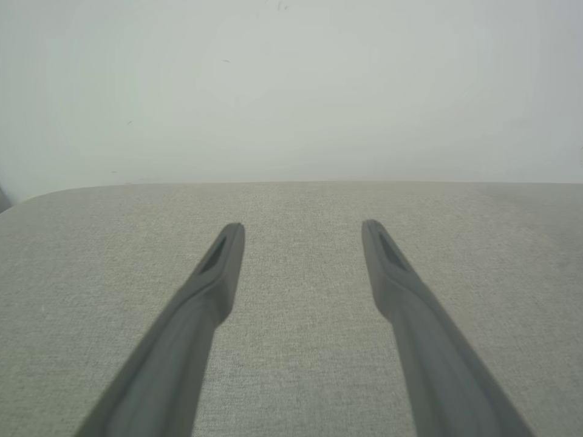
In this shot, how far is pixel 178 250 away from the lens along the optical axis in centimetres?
32.7

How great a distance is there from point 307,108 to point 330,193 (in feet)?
0.861

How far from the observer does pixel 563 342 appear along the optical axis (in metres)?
0.220

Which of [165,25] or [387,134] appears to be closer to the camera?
[165,25]

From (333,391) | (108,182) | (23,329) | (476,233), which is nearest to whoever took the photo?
(333,391)

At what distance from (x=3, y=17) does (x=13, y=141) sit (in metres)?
0.258

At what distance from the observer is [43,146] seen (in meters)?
0.685

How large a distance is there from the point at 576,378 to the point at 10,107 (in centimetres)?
98.3

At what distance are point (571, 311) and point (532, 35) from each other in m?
0.591

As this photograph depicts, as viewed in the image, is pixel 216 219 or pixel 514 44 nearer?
pixel 216 219

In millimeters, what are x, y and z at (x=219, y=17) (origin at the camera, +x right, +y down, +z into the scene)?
(-133, -370, 538)

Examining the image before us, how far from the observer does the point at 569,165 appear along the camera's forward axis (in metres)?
0.681

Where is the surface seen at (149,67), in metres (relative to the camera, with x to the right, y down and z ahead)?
(-0.277, -0.297, 0.587)

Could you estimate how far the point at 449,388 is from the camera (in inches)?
2.11

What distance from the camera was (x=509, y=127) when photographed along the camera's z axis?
0.633 m

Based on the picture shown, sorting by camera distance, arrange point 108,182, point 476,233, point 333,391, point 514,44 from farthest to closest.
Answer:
point 108,182, point 514,44, point 476,233, point 333,391

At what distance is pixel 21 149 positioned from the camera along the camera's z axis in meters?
0.692

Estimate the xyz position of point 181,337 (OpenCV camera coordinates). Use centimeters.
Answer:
(-2.4, 2.6, 6.7)

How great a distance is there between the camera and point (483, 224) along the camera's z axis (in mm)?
359

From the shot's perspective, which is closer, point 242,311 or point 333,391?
point 333,391

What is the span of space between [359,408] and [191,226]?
26.8 cm

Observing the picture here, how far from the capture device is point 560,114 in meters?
0.614

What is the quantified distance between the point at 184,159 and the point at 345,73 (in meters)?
0.401
